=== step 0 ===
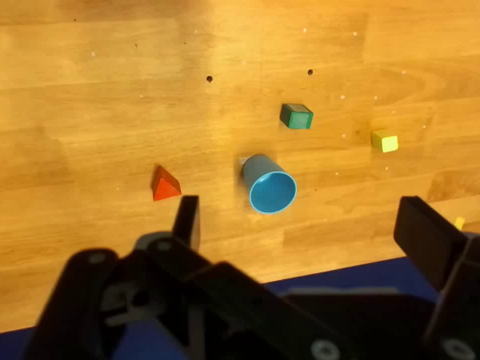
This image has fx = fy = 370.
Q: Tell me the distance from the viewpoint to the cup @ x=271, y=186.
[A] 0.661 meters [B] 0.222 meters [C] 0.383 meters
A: [A]
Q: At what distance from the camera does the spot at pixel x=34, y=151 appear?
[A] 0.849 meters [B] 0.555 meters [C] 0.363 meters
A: [B]
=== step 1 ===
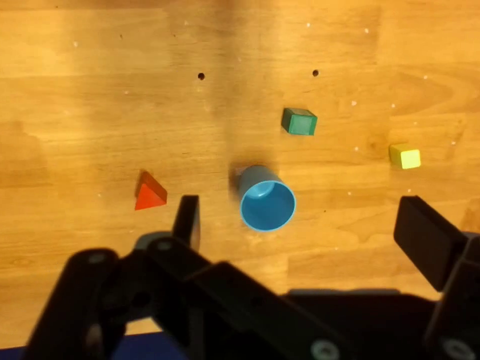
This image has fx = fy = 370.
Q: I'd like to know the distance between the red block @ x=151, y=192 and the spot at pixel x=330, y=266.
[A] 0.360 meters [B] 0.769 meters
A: [A]
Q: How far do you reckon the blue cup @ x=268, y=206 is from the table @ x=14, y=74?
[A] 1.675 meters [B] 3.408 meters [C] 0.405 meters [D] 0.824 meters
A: [C]
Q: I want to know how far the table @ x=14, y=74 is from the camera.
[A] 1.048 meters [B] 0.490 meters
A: [B]
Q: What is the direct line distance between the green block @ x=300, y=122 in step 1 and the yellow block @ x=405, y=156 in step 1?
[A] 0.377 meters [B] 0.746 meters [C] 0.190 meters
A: [C]
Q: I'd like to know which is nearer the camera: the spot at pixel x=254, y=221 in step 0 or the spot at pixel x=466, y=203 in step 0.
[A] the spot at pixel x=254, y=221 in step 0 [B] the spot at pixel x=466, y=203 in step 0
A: [A]
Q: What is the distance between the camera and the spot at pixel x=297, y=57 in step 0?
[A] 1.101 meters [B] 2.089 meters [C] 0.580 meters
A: [C]
